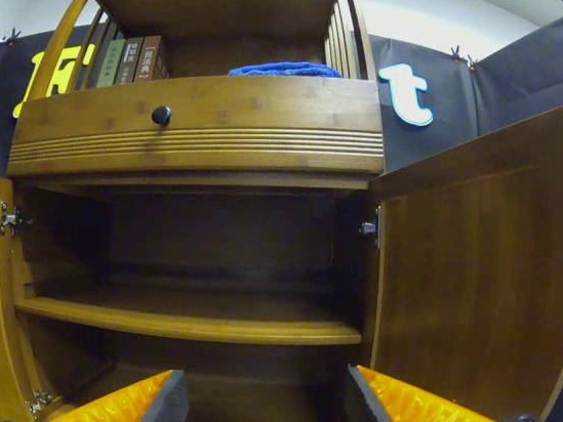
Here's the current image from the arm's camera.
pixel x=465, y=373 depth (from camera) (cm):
19.6
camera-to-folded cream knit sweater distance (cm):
folded cream knit sweater not found
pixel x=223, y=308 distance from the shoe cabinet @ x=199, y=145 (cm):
29.8
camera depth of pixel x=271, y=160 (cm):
39.3
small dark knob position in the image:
x=161, y=115
